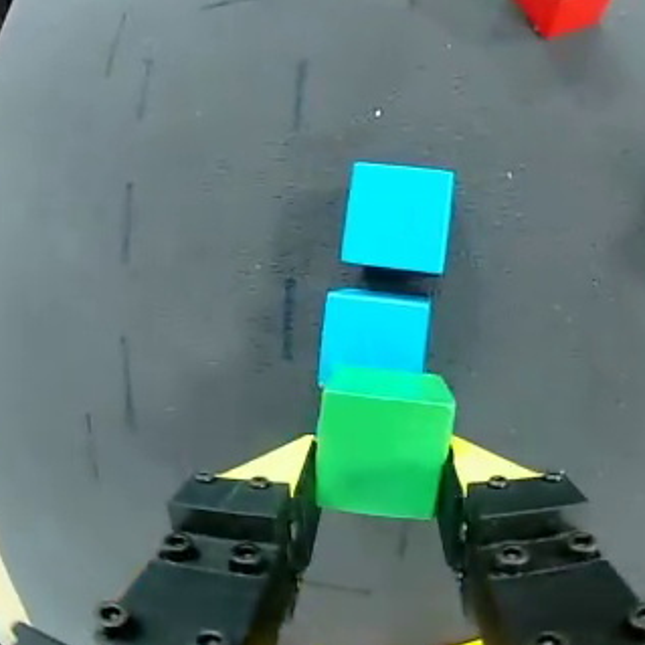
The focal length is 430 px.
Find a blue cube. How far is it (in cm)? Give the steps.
Location: (401, 205)
Endpoints: (392, 270), (402, 167)
Size in the image = √((402 - 392)² + (270 - 167)²) = 103 px
True size ≈ 3.0 cm
Depth = focal length · true size / size in the image = 430 · 3.0 / 103 = 12.5 cm
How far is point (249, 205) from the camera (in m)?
0.160
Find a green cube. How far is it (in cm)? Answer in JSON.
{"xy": [383, 421], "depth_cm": 9.0}
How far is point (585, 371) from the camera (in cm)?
13.9
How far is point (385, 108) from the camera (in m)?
0.152
